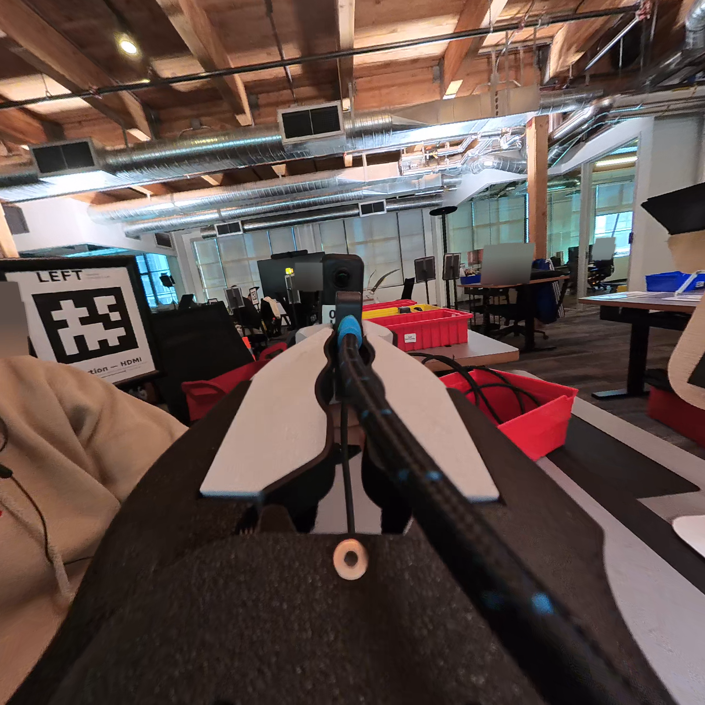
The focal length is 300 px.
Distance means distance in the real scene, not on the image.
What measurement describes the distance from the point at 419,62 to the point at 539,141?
1803 mm

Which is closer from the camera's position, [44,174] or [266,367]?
[266,367]

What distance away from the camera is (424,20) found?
9.643 ft

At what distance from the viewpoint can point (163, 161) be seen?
10.964ft

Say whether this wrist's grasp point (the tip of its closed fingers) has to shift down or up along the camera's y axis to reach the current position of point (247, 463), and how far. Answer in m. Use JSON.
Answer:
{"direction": "down", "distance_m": 0.034}

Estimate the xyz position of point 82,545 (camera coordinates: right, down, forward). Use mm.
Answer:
(-283, 202, 310)

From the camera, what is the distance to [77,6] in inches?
92.19

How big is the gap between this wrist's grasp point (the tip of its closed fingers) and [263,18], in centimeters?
403.7

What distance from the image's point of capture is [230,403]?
0.09m

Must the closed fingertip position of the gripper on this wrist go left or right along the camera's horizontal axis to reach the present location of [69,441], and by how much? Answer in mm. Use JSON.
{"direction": "left", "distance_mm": 310}

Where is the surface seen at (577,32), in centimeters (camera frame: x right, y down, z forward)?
(232.2, -330.0, 305.4)

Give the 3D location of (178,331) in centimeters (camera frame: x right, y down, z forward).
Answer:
(-68.4, -8.2, 116.4)

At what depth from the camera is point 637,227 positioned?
3968mm

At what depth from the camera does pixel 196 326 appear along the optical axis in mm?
1231

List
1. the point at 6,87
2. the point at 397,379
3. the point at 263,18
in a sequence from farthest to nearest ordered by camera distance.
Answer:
the point at 6,87, the point at 263,18, the point at 397,379

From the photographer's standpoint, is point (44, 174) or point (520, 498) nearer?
point (520, 498)

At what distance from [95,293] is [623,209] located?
6729mm

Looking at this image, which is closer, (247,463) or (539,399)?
(247,463)

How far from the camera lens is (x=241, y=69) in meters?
2.46

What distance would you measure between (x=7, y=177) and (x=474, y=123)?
530.9 cm

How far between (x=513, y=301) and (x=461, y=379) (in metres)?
3.88

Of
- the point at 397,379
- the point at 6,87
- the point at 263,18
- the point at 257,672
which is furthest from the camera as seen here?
the point at 6,87

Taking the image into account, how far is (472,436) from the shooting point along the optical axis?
0.255 feet

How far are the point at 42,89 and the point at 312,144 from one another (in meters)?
2.71

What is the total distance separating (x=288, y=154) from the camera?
3.44 metres

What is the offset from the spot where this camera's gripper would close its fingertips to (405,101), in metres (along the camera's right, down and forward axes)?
(0.671, -3.160, 3.590)

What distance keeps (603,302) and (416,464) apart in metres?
2.37
